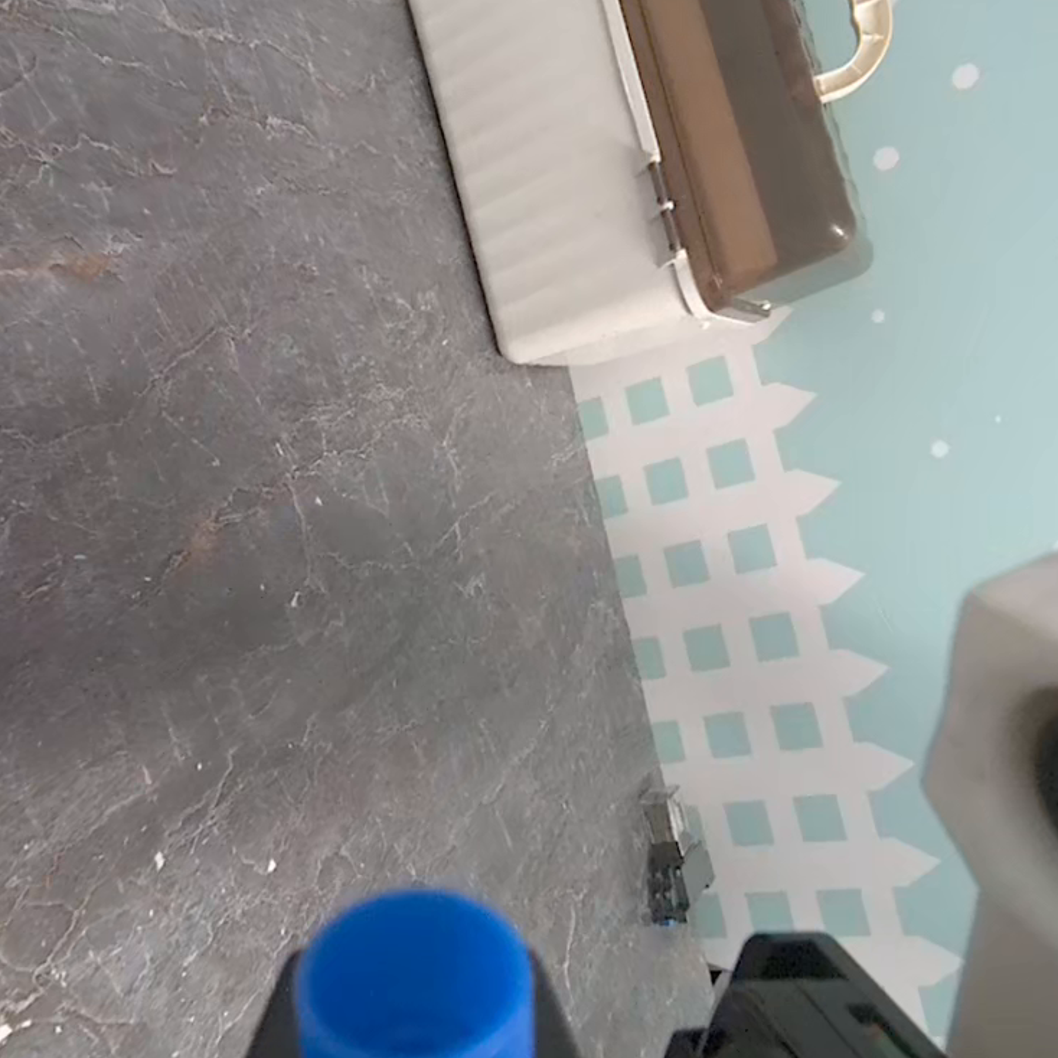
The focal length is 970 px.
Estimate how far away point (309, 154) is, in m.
0.487
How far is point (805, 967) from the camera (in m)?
0.144
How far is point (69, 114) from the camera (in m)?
0.351
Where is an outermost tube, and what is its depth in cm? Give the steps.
Position in the image: (411, 996)
Endpoints: (300, 1045), (532, 1045)
Apparent size = 532 − 300 = 232 px
Actual size ≈ 1.6 cm
Distance from the camera = focal length × actual size / apparent size = 970 × 1.6 / 232 = 6.7 cm
